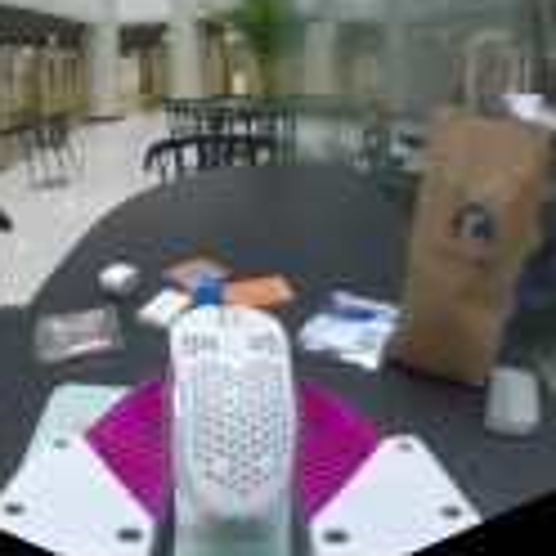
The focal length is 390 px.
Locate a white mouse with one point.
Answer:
[230, 432]

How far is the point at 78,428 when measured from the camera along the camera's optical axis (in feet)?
1.094

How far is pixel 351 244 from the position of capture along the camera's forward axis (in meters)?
0.746

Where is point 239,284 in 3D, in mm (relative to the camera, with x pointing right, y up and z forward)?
(-57, -11, 594)

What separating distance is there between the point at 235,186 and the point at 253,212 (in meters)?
0.240

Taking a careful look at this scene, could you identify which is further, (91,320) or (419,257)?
(91,320)

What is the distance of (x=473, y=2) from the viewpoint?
108.2cm

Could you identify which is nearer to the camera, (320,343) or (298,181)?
(320,343)

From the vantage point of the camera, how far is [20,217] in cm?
288.6

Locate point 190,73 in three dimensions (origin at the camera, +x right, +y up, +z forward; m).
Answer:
(-1.545, 3.724, 6.377)

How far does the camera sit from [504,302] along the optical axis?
1.162 feet

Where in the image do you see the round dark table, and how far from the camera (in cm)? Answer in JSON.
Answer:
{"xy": [29, 374], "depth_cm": 38.5}

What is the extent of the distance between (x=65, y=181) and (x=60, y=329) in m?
4.046

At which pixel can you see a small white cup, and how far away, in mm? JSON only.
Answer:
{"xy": [517, 396], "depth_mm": 362}

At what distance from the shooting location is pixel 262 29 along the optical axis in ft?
12.960

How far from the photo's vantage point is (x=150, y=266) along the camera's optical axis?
25.18 inches

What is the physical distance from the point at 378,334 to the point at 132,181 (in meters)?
3.772

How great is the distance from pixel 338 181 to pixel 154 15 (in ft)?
25.306

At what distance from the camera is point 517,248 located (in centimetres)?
32.2

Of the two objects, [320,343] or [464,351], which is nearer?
[464,351]

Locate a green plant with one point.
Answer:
[266,33]

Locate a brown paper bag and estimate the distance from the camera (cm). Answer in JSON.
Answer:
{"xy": [477, 239], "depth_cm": 33.3}
